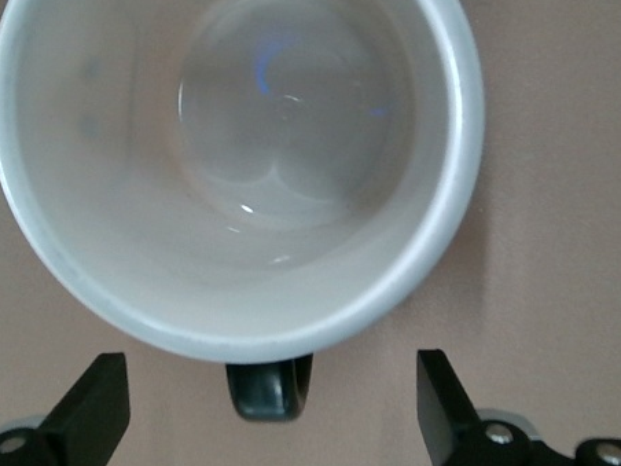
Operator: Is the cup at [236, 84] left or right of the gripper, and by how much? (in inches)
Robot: left by 0.5
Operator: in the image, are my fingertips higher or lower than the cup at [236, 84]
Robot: lower
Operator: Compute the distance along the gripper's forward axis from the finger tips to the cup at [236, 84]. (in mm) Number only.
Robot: 30
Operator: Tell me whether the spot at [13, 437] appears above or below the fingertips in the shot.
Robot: below
